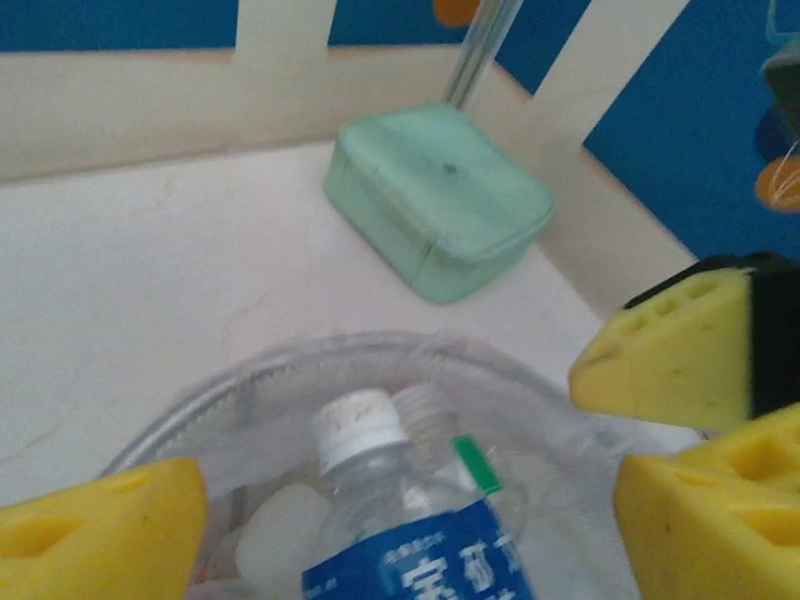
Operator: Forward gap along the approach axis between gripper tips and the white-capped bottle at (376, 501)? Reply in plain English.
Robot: Ignoring sideways offset, the white-capped bottle at (376, 501) is ahead of the fingertips along the gripper's pointing direction by 4.1 centimetres.
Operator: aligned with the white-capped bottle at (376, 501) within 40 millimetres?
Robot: nope
